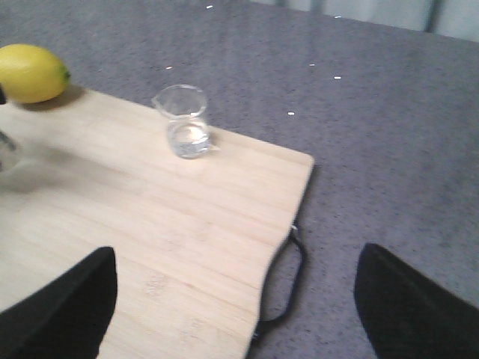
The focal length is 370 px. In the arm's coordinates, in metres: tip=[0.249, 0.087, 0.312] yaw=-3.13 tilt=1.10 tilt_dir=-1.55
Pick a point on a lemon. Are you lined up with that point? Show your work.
Lemon: pixel (34, 75)
Going straight down, the gripper lands: below the picture
Gap right in the picture ≈ -0.217 m
Gap up in the picture ≈ 0.290 m
Picture right, in the arm's axes = (cos(yaw), sin(yaw)) = (cos(-3.13), sin(-3.13)) = (-1.000, -0.012)
Picture up, in the arm's axes = (-sin(yaw), cos(yaw)) = (0.012, -1.000)
Move = gap right × picture right + gap up × picture up = -0.217 × (-1.000, -0.012) + 0.290 × (0.012, -1.000) = (0.220, -0.287) m
Goal = tip + move = (0.249, 0.087) + (0.220, -0.287) = (0.469, -0.200) m
Distance to move = √(0.220² + (-0.287)²) = 0.362 m
Lined up (within 0.02 m)? 0.362 ≥ 0.02, so no
